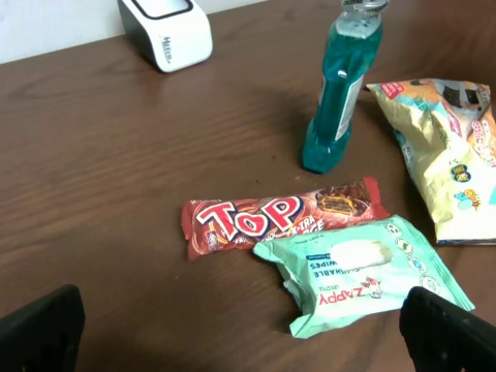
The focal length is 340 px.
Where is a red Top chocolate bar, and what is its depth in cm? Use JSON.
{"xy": [224, 225], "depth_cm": 25.8}
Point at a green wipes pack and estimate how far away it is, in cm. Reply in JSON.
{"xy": [353, 268], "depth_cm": 21.9}
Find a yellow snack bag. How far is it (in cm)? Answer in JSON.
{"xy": [491, 205], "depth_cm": 24.5}
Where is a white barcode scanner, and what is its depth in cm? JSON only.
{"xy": [167, 25], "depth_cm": 41.7}
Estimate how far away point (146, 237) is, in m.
0.28
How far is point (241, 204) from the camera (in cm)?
27.3
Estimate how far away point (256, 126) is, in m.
0.38
